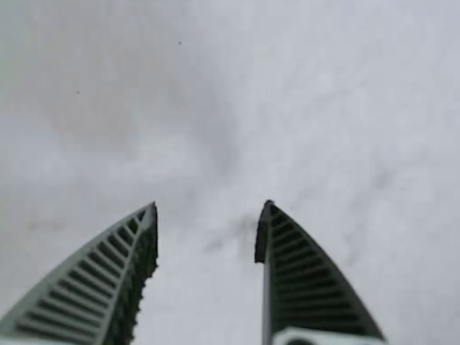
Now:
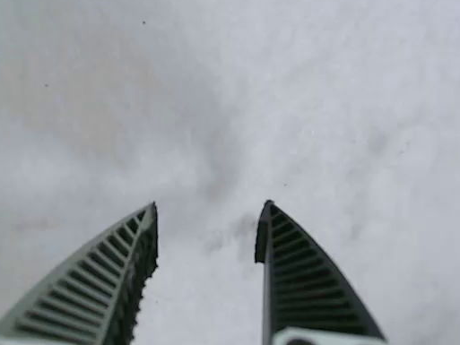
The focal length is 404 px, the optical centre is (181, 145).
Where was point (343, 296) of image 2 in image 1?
on the gripper
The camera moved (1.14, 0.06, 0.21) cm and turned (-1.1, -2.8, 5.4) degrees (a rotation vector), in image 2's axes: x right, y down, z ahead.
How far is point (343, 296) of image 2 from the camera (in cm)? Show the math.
Same point in image 1: it moves with the camera, so can't triangulate
Depth ≈ 8.4 cm
